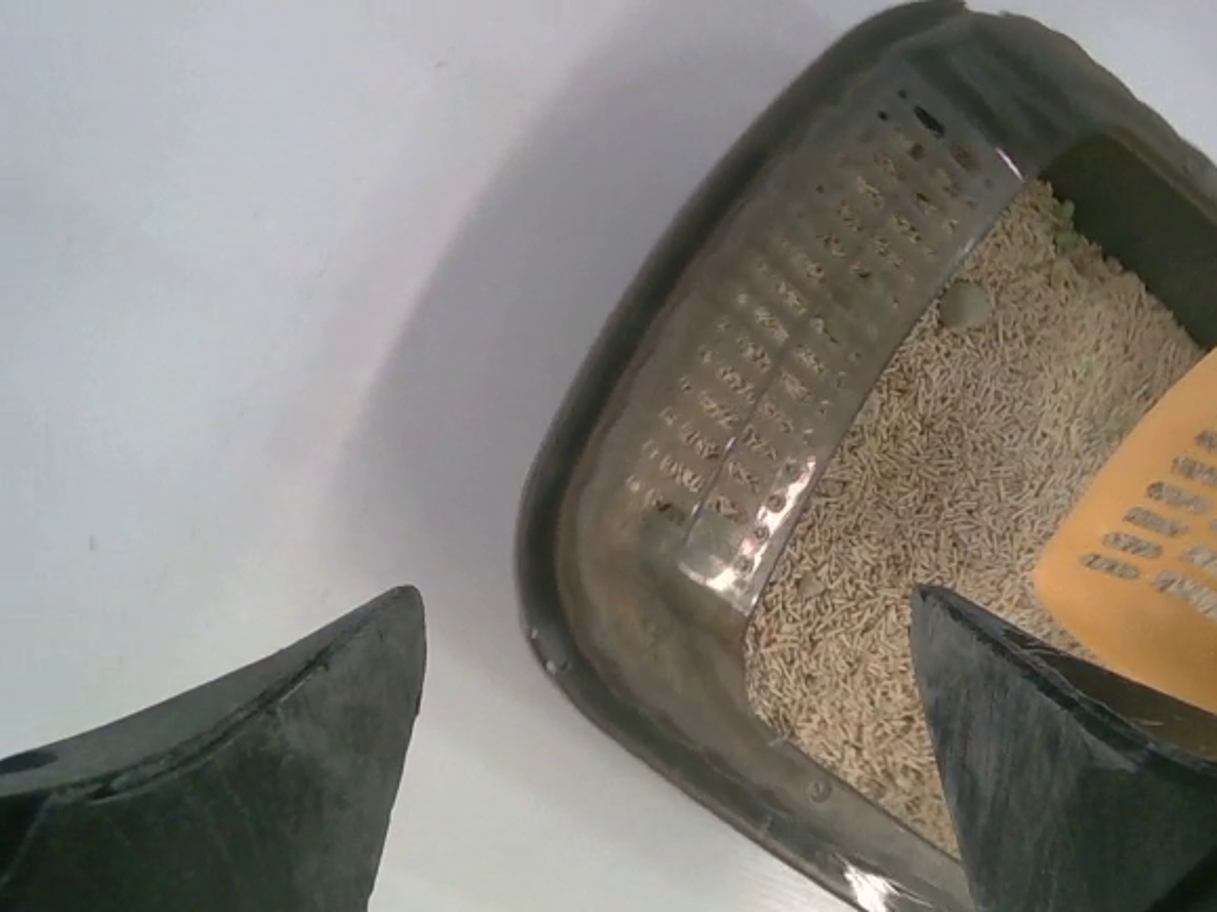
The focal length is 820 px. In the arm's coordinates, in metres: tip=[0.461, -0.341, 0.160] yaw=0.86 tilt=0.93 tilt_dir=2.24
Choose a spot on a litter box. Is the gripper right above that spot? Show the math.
Litter box: at (726, 383)
Where the gripper would land: (611, 585)
Offset right in the image ~ 0.034 m
Offset up in the image ~ 0.054 m
Image right, in the arm's axes = (cos(yaw), sin(yaw)) = (cos(0.86), sin(0.86)) = (0.652, 0.758)
Image up, in the arm's axes = (-sin(yaw), cos(yaw)) = (-0.758, 0.652)
Move = offset right * image right + offset up * image up = 0.034 * (0.652, 0.758) + 0.054 * (-0.758, 0.652) = (-0.019, 0.061) m
Goal = tip + move = (0.461, -0.341) + (-0.019, 0.061) = (0.442, -0.280) m
Length of the move = sqrt((-0.019)**2 + 0.061**2) = 0.064 m
Lined up (within 0.02 m)? 0.064 >= 0.02, so no
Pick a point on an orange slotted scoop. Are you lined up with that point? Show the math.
Orange slotted scoop: at (1192, 568)
Where the gripper would land: (611, 585)
Offset right in the image ~ 0.152 m
Offset up in the image ~ 0.001 m
Image right, in the arm's axes = (cos(yaw), sin(yaw)) = (cos(0.86), sin(0.86)) = (0.652, 0.758)
Image up, in the arm's axes = (-sin(yaw), cos(yaw)) = (-0.758, 0.652)
Move = offset right * image right + offset up * image up = 0.152 * (0.652, 0.758) + 0.001 * (-0.758, 0.652) = (0.098, 0.116) m
Goal = tip + move = (0.461, -0.341) + (0.098, 0.116) = (0.559, -0.225) m
Length of the move = sqrt(0.098**2 + 0.116**2) = 0.152 m
Lined up (within 0.02 m)? 0.152 >= 0.02, so no
